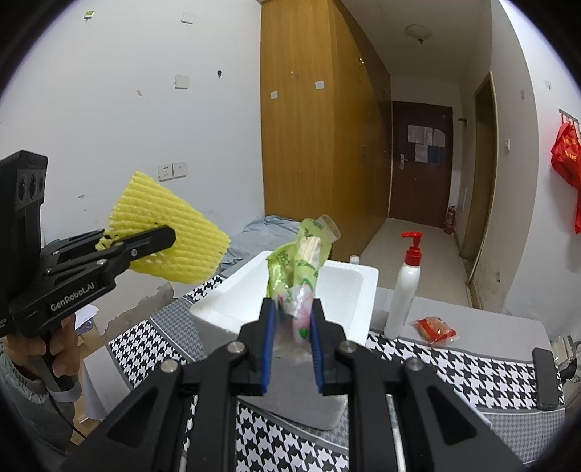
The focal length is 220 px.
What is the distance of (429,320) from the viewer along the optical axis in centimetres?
36.2

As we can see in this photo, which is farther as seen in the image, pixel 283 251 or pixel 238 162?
pixel 238 162

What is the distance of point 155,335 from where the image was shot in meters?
0.371

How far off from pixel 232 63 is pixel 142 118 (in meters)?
0.755

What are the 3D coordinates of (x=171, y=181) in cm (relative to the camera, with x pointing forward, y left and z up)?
(104.3, 64.2, 35.6)

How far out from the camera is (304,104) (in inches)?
49.34

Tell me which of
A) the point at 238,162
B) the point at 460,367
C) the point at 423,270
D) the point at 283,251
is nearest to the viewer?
the point at 283,251

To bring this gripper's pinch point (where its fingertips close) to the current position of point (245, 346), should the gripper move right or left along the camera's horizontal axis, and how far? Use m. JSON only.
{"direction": "left", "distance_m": 0.019}

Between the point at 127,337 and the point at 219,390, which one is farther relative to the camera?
the point at 127,337

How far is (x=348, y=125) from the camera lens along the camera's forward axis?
141.3 cm

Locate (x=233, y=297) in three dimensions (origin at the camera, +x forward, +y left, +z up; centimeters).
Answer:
(26.2, 7.0, -6.1)

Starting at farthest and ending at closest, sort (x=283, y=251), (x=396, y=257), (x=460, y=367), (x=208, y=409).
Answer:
(x=396, y=257), (x=460, y=367), (x=283, y=251), (x=208, y=409)

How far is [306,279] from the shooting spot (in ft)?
0.391

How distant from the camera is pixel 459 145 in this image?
247.4cm

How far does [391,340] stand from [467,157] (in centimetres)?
323.8

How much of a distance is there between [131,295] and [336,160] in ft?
4.786

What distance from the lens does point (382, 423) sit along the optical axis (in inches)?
1.67

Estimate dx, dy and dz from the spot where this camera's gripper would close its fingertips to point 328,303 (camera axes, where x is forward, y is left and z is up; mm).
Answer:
(192, -54, -47)

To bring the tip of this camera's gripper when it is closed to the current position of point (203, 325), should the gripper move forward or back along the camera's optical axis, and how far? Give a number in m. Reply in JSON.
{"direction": "forward", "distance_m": 0.077}

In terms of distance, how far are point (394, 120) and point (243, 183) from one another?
9.784ft

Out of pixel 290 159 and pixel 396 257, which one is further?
pixel 396 257

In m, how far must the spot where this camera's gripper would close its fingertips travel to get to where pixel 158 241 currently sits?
0.111

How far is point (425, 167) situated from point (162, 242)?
3.837 metres

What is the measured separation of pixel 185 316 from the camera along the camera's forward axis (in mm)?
434

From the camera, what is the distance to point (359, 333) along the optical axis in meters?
0.182

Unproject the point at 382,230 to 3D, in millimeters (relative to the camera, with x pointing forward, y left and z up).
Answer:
(3081, -1354, 249)
